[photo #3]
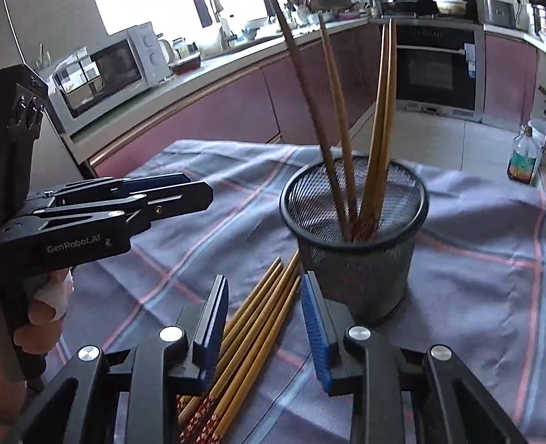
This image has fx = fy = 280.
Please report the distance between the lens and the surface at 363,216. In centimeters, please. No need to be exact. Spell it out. Eighteen centimetres
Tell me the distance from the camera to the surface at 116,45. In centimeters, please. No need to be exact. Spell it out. Sixty-five centimetres
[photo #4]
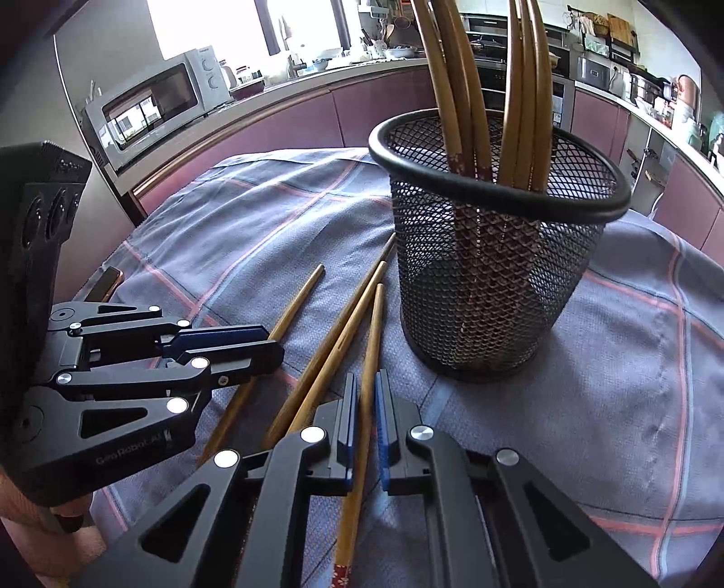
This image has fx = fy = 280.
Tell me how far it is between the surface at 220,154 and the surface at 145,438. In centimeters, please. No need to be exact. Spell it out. Seventy centimetres
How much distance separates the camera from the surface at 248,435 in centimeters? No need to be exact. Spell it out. Twelve centimetres
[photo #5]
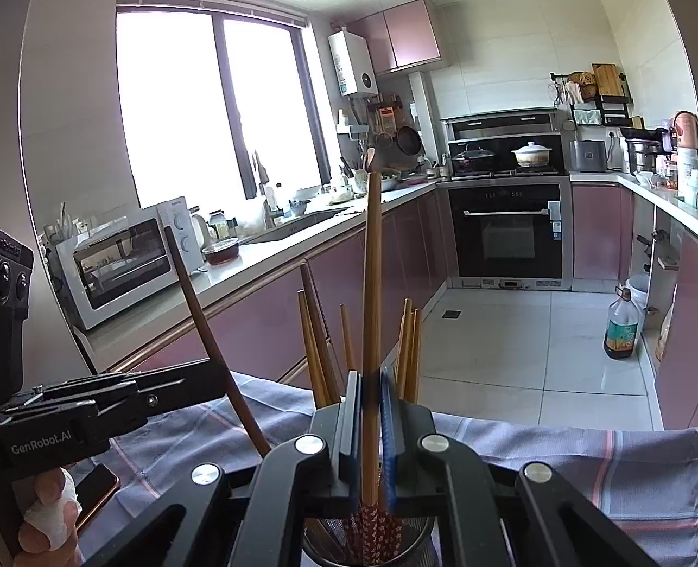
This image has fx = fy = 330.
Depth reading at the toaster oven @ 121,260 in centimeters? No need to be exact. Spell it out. Seventy-seven centimetres
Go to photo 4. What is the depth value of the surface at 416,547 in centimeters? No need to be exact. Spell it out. Eight centimetres
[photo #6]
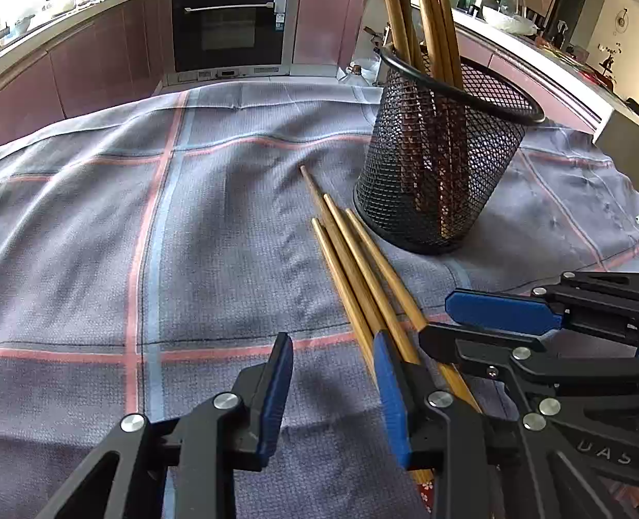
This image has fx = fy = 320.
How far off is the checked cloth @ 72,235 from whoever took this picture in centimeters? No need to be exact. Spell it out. Fifteen centimetres
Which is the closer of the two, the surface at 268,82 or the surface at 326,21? The surface at 268,82
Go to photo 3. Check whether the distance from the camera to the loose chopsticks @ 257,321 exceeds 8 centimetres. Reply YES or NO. YES
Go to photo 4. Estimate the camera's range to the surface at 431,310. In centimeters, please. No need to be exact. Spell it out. Ten centimetres
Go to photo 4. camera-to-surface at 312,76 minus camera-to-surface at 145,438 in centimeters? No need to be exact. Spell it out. Sixty-one centimetres
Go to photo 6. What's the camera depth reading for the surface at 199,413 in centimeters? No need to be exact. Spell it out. Seven centimetres
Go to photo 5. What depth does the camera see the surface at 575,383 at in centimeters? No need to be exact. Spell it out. One hundred seventeen centimetres
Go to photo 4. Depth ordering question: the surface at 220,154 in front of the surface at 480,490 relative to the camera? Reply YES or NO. NO
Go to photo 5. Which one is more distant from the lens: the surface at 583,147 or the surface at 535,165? The surface at 535,165
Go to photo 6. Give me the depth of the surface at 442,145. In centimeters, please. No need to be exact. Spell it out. Thirteen centimetres
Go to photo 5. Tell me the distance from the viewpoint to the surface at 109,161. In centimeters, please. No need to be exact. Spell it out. Ninety-eight centimetres
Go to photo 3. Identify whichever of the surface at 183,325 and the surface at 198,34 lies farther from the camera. The surface at 198,34
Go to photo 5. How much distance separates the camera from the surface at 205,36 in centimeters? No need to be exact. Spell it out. One hundred thirty-three centimetres
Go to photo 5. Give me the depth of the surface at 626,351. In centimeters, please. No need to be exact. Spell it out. One hundred sixteen centimetres
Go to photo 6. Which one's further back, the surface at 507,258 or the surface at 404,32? The surface at 507,258
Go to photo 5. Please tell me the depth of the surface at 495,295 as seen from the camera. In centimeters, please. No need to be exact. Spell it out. Two hundred twelve centimetres
